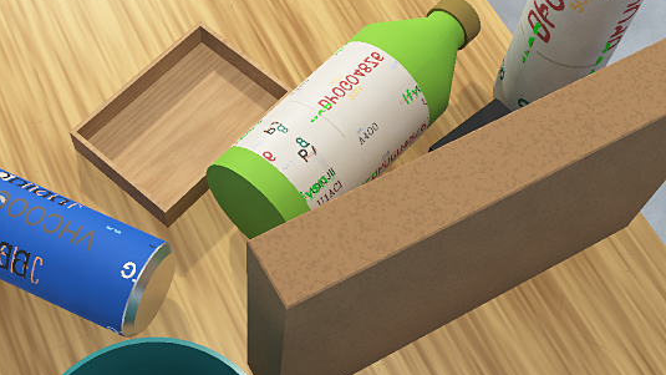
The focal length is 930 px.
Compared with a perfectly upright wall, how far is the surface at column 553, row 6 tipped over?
0 deg.
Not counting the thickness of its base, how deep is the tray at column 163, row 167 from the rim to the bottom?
1.6 cm.
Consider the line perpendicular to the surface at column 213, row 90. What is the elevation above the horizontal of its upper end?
90 deg.
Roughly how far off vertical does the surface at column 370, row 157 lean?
31 deg.
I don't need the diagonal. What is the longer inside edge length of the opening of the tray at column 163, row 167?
10.2 cm.
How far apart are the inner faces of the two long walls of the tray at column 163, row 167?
7.1 cm.
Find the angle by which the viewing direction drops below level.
61 deg.
